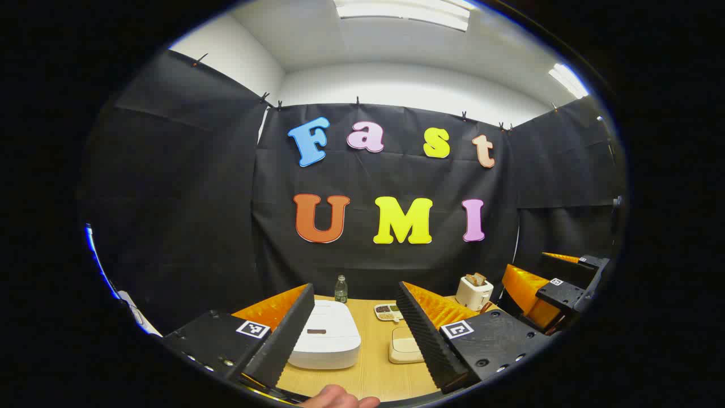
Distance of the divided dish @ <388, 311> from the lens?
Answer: roughly 64.9 cm
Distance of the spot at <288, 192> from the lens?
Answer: roughly 92.2 cm
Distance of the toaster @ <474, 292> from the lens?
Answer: roughly 56.9 cm
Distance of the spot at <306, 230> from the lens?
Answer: roughly 89.7 cm
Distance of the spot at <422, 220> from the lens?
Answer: roughly 94.3 cm
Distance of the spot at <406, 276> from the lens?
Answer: roughly 88.8 cm
